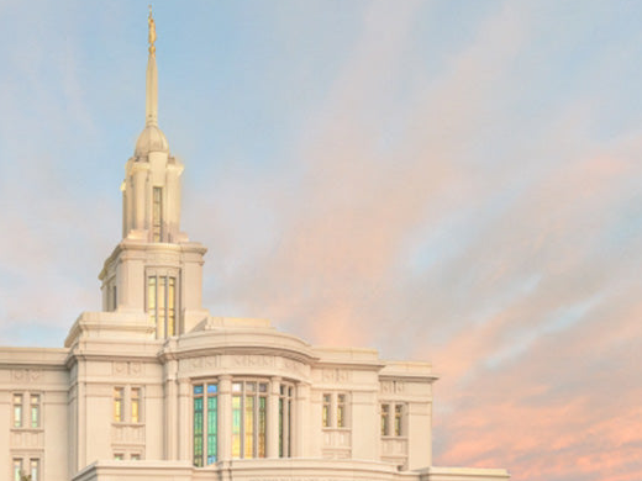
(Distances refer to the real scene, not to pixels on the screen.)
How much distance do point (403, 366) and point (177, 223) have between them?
1540cm

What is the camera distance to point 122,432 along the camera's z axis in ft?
164

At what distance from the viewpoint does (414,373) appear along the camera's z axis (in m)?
57.3

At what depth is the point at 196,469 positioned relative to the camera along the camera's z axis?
4350 cm

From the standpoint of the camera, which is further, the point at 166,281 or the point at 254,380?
the point at 166,281

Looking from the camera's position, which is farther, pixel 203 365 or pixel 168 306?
pixel 168 306

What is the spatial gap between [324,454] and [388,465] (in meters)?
8.16

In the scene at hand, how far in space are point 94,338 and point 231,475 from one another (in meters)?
11.7

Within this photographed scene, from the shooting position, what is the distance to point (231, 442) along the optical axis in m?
47.7

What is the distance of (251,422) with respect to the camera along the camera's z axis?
4822cm

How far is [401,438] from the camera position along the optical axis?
56575 millimetres

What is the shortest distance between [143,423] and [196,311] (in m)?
10.5

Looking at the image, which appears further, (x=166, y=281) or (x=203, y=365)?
(x=166, y=281)

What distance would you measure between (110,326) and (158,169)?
12766mm

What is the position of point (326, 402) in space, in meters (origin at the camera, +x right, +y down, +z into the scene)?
(0.27, 7.99, 54.05)

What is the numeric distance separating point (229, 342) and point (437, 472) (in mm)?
10893

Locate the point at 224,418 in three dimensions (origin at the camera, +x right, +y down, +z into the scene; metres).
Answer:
(-4.24, 7.81, 47.90)

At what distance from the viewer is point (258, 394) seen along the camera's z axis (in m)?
48.5

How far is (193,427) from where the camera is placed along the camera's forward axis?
160 feet

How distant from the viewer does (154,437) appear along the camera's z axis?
165 feet

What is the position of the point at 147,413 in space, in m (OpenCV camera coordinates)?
(-7.98, 7.98, 50.22)
